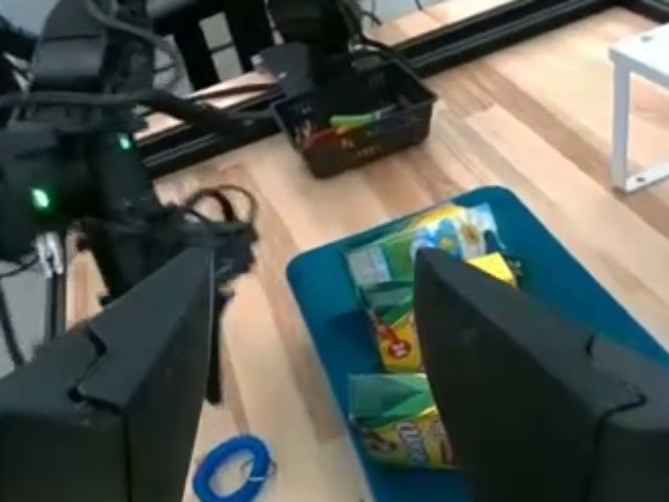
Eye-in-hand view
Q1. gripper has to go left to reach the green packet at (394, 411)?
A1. No.

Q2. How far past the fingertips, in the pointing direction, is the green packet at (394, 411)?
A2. ~8.3 inches.

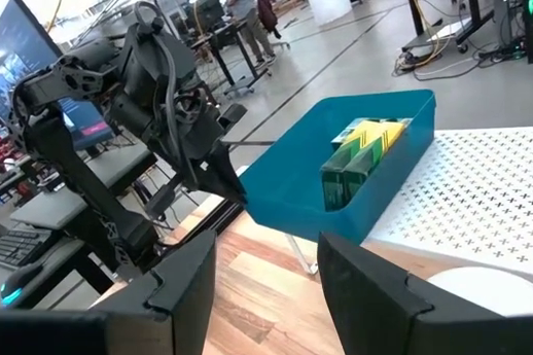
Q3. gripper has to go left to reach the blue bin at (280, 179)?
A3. No.

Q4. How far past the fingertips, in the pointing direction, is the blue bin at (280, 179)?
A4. ~15.7 inches.

